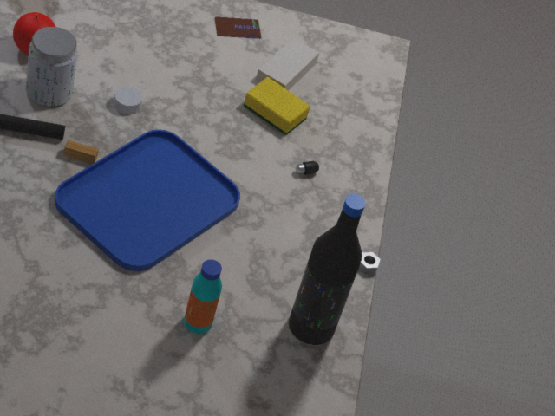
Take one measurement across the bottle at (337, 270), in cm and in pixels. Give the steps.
Actual size ~ 7.4 cm
Opposite edges: (308, 260), (355, 276)
Apparent size = sqrt((355 - 308)**2 + (276 - 260)**2) = 50 px
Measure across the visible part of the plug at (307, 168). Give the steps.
Actual size ~ 4.0 cm
Opposite edges: (296, 168), (318, 168)
Apparent size = 318 - 296 = 22 px
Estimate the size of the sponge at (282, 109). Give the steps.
Actual size ~ 10.8 cm
Opposite edges: (251, 88), (301, 122)
Apparent size = sqrt((301 - 251)**2 + (122 - 88)**2) = 60 px
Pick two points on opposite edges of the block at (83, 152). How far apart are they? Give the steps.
Actual size ~ 5.4 cm
Opposite edges: (65, 147), (96, 156)
Apparent size = sqrt((96 - 65)**2 + (156 - 147)**2) = 32 px
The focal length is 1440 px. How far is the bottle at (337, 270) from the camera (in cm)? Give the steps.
Distance = focal length * actual size / apparent size = 1440 * 7.4 / 50 = 213.1 cm
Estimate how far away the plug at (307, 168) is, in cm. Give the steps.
Distance = focal length * actual size / apparent size = 1440 * 4.0 / 22 = 261.8 cm
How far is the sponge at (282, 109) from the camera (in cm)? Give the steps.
Distance = focal length * actual size / apparent size = 1440 * 10.8 / 60 = 259.2 cm
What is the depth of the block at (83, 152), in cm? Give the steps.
Distance = focal length * actual size / apparent size = 1440 * 5.4 / 32 = 243.0 cm
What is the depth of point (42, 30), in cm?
244.2
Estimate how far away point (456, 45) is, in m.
3.960
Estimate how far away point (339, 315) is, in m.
2.234
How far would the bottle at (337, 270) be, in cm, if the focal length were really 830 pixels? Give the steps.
Distance = focal length * actual size / apparent size = 830 * 7.4 / 50 = 122.8 cm
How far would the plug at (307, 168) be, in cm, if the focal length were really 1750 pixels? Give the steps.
Distance = focal length * actual size / apparent size = 1750 * 4.0 / 22 = 318.2 cm
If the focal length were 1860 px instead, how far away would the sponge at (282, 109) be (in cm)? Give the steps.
Distance = focal length * actual size / apparent size = 1860 * 10.8 / 60 = 334.8 cm
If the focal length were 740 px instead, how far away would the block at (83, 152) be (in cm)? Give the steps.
Distance = focal length * actual size / apparent size = 740 * 5.4 / 32 = 124.9 cm
